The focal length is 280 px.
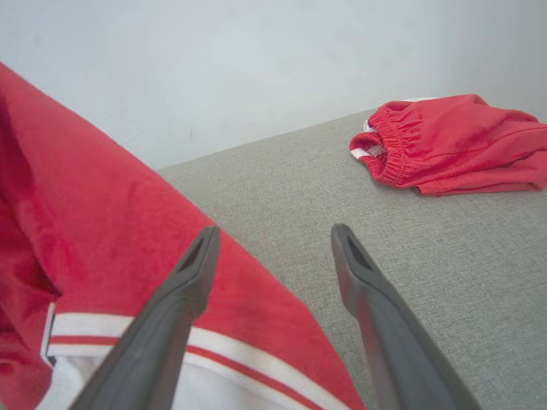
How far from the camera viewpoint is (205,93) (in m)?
0.58

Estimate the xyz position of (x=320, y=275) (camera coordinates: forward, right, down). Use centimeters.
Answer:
(20.1, 3.5, 5.2)

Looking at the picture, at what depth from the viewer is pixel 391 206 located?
0.784ft

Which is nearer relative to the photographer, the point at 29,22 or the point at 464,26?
the point at 29,22

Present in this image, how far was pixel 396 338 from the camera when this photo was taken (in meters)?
0.06

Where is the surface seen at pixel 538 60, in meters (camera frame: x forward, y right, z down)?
(0.590, 0.591, -0.326)

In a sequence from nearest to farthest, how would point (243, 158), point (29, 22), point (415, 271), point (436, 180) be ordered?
point (415, 271)
point (436, 180)
point (243, 158)
point (29, 22)

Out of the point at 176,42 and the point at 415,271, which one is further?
the point at 176,42

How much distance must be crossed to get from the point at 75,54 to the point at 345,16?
1.671ft

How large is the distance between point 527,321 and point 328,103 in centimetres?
54.8

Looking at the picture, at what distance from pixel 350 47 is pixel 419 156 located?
0.41m

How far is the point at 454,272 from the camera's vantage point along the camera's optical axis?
7.01 inches

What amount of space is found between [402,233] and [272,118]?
18.41 inches

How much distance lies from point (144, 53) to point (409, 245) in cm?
57.6

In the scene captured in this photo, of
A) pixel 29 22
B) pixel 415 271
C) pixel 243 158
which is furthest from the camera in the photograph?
pixel 29 22

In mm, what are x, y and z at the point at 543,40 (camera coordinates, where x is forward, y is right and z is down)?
(570, 584, -360)

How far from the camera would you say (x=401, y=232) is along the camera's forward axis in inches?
8.44

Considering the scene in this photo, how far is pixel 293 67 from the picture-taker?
0.57 m

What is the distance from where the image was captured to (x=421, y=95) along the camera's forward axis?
2.010ft

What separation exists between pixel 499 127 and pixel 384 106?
0.374ft

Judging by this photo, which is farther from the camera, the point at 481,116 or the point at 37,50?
the point at 37,50

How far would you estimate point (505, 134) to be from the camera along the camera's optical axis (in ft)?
0.76

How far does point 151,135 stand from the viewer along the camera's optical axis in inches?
24.30
